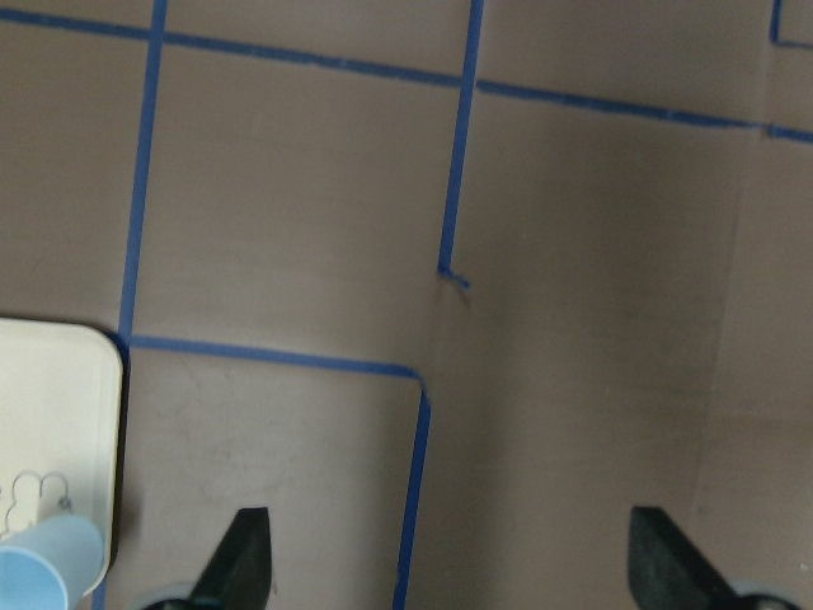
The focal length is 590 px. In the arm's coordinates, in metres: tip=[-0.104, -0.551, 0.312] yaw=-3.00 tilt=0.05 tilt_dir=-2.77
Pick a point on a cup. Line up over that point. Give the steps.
Cup: at (52, 562)
Spot straight below the gripper: (405, 341)
Offset right in the picture ≈ -0.253 m
Offset up in the picture ≈ -0.142 m
Picture right, in the arm's axes = (cos(yaw), sin(yaw)) = (cos(-3.00), sin(-3.00)) = (-0.990, -0.141)
Picture up, in the arm's axes = (-sin(yaw), cos(yaw)) = (0.141, -0.990)
Move = offset right × picture right + offset up × picture up = -0.253 × (-0.990, -0.141) + (-0.142) × (0.141, -0.990) = (0.230, 0.176) m
New position = tip + move = (-0.104, -0.551) + (0.230, 0.176) = (0.126, -0.375) m
Length of the move = √(0.230² + 0.176²) = 0.290 m
Lined up already (within 0.02 m)? 0.290 ≥ 0.02, so no
